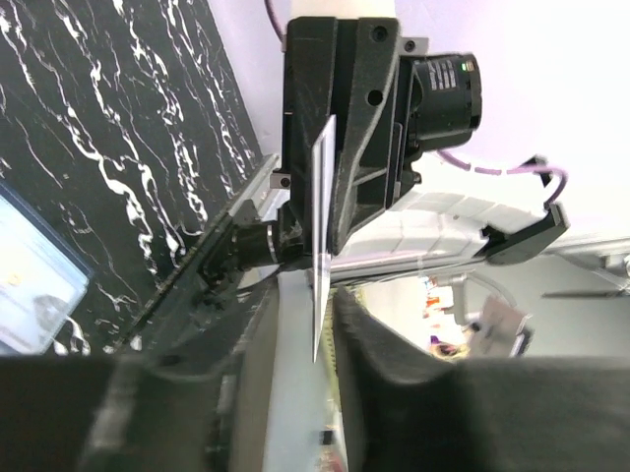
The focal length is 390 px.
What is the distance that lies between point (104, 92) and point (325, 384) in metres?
0.714

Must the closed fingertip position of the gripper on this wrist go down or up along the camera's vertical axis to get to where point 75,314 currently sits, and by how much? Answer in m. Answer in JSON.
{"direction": "down", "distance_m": 0.038}

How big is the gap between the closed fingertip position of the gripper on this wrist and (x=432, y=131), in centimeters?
19.4

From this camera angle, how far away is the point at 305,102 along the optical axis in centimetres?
18.9

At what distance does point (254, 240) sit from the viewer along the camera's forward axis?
0.514 m

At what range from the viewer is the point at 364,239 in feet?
1.563

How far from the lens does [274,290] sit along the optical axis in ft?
0.438

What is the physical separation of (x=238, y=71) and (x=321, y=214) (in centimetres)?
59.4

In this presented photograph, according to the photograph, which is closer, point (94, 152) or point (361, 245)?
point (94, 152)

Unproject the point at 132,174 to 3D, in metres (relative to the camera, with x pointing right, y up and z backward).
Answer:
(-0.170, 0.062, -0.372)

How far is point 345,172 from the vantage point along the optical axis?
0.551 feet

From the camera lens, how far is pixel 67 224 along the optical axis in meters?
0.293

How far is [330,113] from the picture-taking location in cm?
18.8

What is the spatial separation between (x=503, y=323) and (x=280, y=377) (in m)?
0.514

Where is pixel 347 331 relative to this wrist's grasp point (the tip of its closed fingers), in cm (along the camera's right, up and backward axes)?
(1.1, -0.4, 5.6)

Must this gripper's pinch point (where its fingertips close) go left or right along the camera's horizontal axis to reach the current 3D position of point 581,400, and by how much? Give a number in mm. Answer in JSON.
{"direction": "right", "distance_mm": 24}

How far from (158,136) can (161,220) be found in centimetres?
9.7

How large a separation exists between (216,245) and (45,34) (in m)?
0.272

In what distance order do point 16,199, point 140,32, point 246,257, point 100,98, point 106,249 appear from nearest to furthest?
point 16,199, point 106,249, point 100,98, point 140,32, point 246,257

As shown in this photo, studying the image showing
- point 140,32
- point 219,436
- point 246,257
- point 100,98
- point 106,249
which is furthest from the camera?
point 246,257

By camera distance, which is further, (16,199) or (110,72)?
(110,72)

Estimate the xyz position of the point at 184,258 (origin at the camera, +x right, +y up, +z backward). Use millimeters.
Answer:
(-138, -22, -430)

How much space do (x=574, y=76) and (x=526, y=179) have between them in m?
0.307

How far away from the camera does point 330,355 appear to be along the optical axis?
34.74 inches

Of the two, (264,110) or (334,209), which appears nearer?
(334,209)

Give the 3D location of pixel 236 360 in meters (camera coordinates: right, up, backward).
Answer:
(-0.014, -0.023, -0.074)

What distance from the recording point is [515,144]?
0.670m
